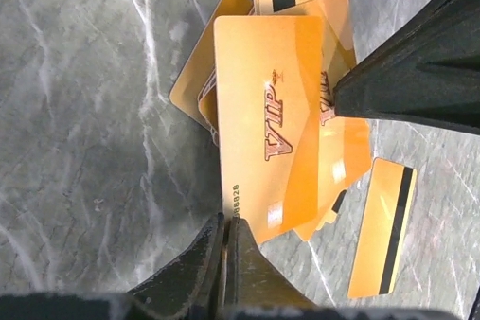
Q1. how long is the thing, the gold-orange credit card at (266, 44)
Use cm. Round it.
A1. 8

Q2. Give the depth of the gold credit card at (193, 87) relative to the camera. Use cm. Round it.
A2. 15

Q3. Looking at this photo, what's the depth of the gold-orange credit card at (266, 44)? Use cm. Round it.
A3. 14

